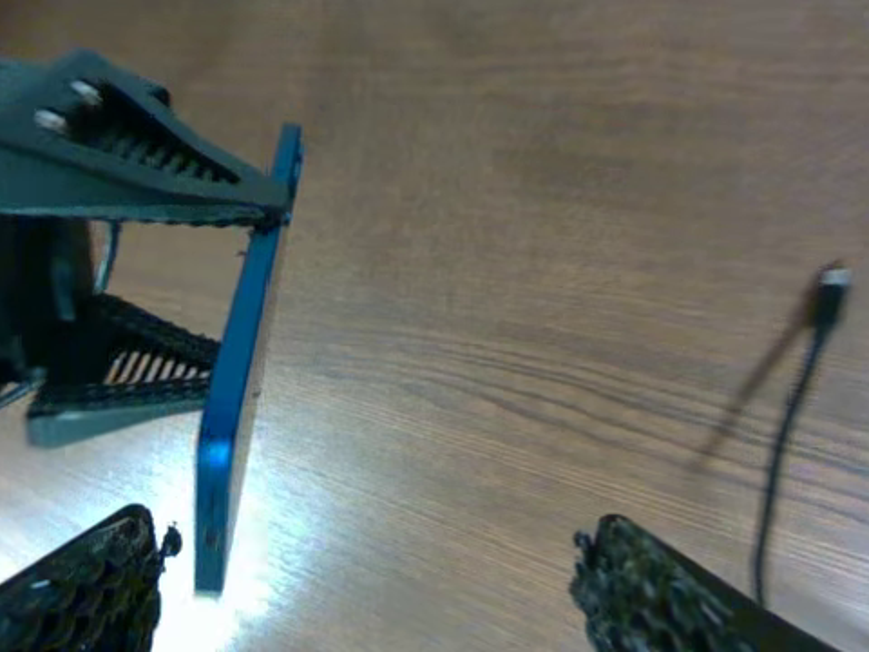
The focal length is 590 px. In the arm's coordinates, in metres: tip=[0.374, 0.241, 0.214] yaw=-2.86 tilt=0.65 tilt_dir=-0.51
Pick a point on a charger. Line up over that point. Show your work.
Charger: pixel (830, 287)
Where the gripper would land: (591, 405)
Offset right in the picture ≈ 0.095 m
Offset up in the picture ≈ 0.055 m
Picture right, in the arm's axes = (cos(yaw), sin(yaw)) = (cos(-2.86), sin(-2.86)) = (-0.961, -0.278)
Picture up, in the arm's axes = (-sin(yaw), cos(yaw)) = (0.278, -0.961)
Move = offset right · picture right + offset up · picture up = 0.095 · (-0.961, -0.278) + 0.055 · (0.278, -0.961) = (-0.076, -0.079) m
Goal = tip + move = (0.374, 0.241) + (-0.076, -0.079) = (0.298, 0.162) m
Length of the move = √((-0.076)² + (-0.079)²) = 0.110 m
Lined up before the move (within 0.02 m)? 0.110 ≥ 0.02, so no
